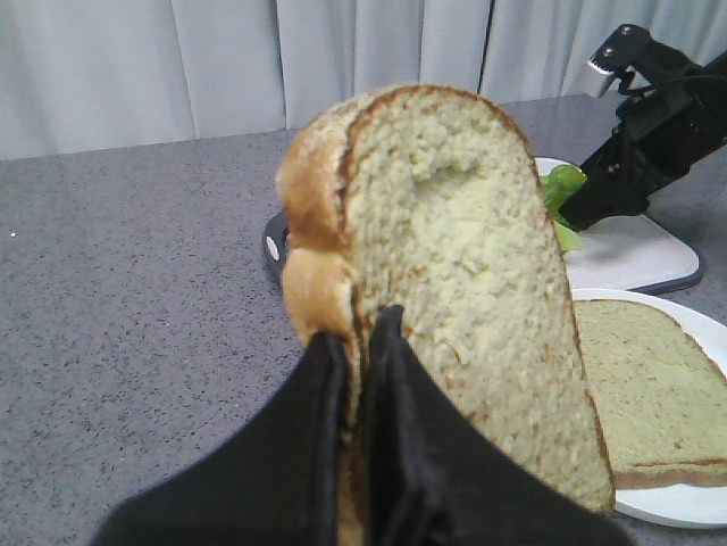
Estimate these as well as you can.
Distance of the spot at 623,63 from the lens, in m? No need to be exact. Leave out the unit.
=> 0.42
Looking at this photo, what's the depth of the spot at 173,175, in m? No need to be exact. Leave out the unit.
=> 0.63
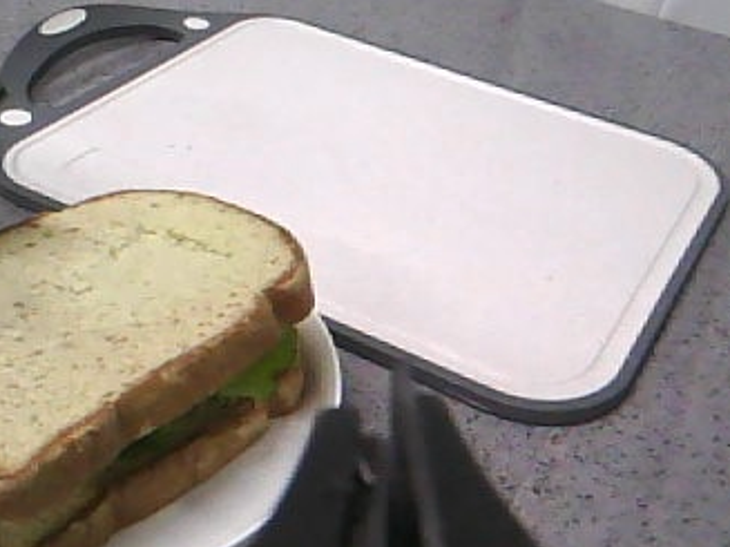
Distance of the spot at 418,188 from the lens, in m? No need to be exact. Leave out the unit.
=> 0.54
Looking at this photo, what's the depth of the spot at 597,135, in m? No need to be exact. Leave out the unit.
=> 0.60
